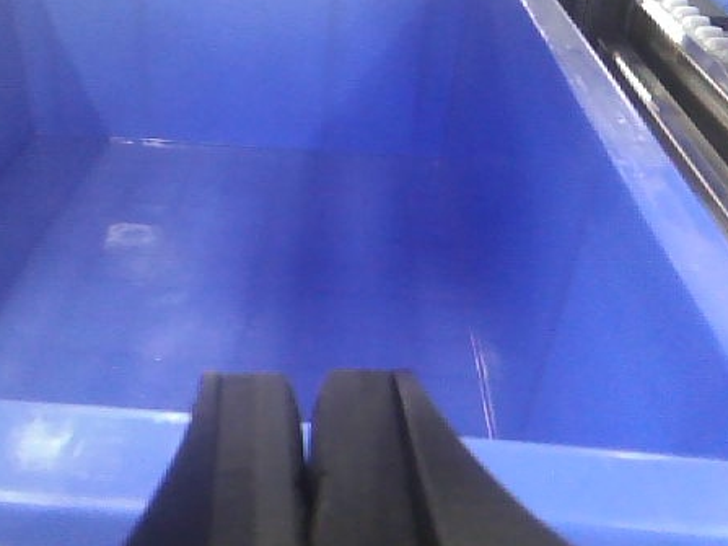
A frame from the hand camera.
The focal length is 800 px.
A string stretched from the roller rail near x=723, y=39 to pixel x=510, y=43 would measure 554 mm.
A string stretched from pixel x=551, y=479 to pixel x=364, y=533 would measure 71 mm.
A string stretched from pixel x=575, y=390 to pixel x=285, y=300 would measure 207 mm.
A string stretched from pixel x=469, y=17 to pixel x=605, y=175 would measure 306 mm.
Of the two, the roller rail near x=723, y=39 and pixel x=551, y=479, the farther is the roller rail near x=723, y=39.
